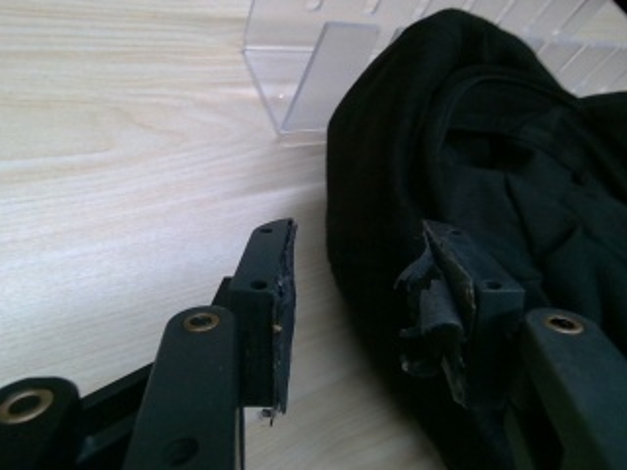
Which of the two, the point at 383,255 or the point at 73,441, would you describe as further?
the point at 383,255

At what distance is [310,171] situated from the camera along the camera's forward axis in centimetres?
21.7

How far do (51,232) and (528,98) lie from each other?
216mm

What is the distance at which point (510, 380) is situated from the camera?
2.95 inches

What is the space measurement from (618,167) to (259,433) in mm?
214

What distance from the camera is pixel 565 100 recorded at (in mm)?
210

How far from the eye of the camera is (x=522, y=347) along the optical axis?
6.9 centimetres

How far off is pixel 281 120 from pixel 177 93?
0.175ft

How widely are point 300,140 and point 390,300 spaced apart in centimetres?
12.4

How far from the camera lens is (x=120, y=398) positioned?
6.6 cm

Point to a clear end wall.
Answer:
[318, 67]

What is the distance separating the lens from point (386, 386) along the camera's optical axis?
0.17 m

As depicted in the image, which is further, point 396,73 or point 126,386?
point 396,73

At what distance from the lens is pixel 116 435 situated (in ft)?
0.21

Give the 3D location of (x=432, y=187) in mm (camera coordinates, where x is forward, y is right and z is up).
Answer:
(127, 36, 14)

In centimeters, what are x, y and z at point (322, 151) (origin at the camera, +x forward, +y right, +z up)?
(22.7, 0.5, 4.4)

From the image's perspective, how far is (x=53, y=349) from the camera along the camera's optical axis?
0.14 meters

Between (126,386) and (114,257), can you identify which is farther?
(114,257)
